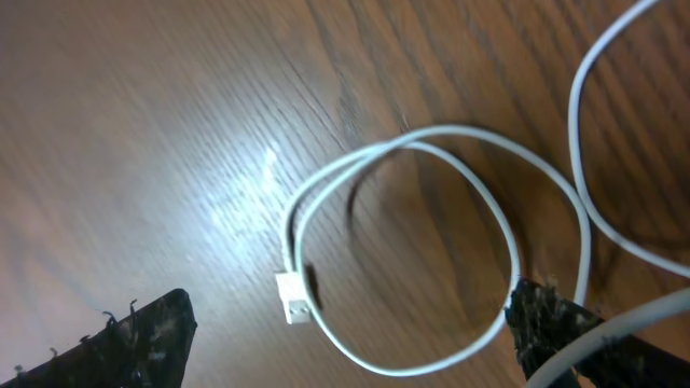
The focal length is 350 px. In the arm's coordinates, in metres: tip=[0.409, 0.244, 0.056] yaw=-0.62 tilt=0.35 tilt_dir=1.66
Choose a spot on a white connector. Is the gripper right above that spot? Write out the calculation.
White connector: pixel (291, 285)
Going straight down, the gripper lands at: (375, 246)
Offset right in the picture ≈ -0.041 m
Offset up in the picture ≈ -0.023 m
Picture right, in the arm's axes = (cos(yaw), sin(yaw)) = (cos(-0.62), sin(-0.62)) = (0.814, -0.581)
Picture up, in the arm's axes = (-sin(yaw), cos(yaw)) = (0.581, 0.814)
Move = offset right · picture right + offset up · picture up = -0.041 · (0.814, -0.581) + (-0.023) · (0.581, 0.814) = (-0.047, 0.005) m
New position = tip + move = (0.409, 0.244) + (-0.047, 0.005) = (0.362, 0.249) m
Length of the move = √((-0.047)² + 0.005²) = 0.047 m
Lined up (within 0.02 m)? 0.047 ≥ 0.02, so no
